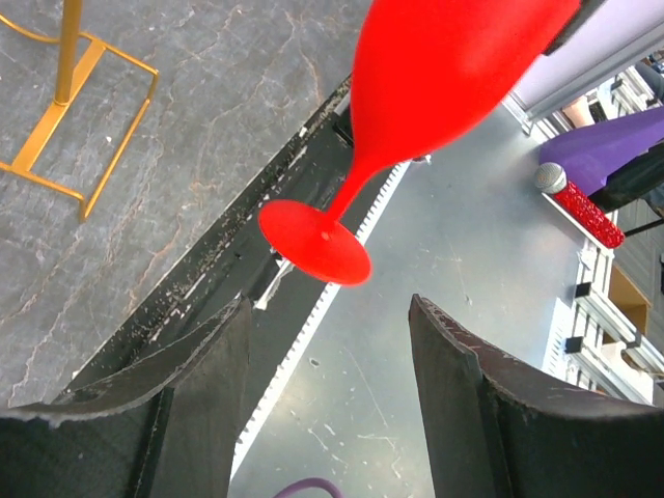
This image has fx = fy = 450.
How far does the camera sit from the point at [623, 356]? about 76.3 centimeters
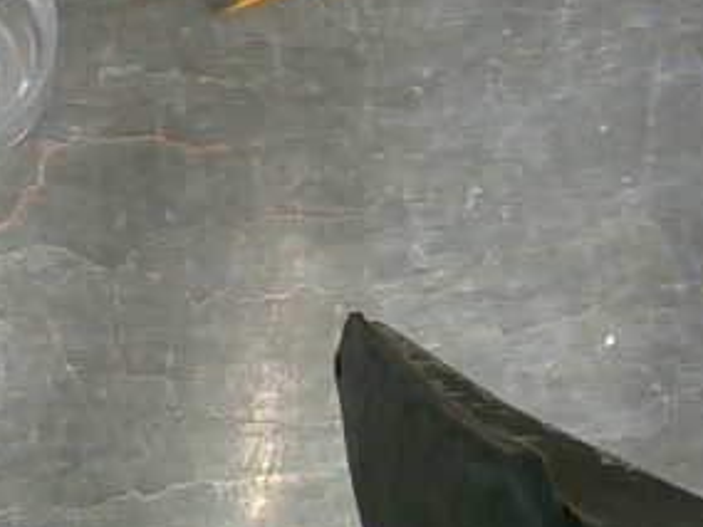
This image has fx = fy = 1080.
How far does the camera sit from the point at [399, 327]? about 49.4 centimeters
